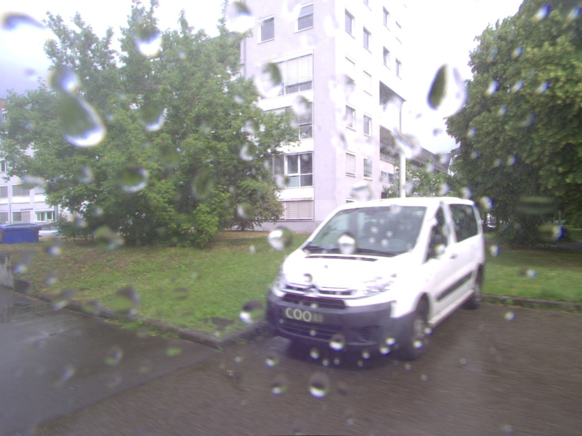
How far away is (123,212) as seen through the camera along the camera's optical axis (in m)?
11.3

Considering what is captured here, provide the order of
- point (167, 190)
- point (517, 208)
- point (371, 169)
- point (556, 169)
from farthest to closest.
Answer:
point (371, 169), point (517, 208), point (556, 169), point (167, 190)

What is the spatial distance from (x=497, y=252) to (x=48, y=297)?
17.1 m

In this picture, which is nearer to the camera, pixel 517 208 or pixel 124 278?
pixel 124 278

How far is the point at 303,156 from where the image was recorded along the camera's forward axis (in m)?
26.4

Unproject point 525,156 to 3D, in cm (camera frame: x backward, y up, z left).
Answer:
(-1147, 196, -775)

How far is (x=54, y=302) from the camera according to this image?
24.0 ft

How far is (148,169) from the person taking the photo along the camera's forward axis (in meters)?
9.01

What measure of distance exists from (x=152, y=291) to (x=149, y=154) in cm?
372

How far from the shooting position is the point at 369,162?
1041 inches

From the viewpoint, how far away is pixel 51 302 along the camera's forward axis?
7.44m

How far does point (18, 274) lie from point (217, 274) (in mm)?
4752

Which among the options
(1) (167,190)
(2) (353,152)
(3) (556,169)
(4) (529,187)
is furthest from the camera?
(2) (353,152)

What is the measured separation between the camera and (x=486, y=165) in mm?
16963

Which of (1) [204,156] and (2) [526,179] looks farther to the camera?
(2) [526,179]

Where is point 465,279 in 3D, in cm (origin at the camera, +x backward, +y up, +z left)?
(-514, -87, -258)

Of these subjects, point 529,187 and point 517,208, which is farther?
point 517,208

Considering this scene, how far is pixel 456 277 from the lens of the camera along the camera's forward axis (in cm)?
486

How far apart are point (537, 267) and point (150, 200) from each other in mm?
12021

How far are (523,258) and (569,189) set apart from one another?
4357mm

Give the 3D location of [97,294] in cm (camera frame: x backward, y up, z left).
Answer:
(-712, -144, 376)

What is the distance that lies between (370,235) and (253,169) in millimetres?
6877

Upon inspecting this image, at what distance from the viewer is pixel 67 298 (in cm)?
731
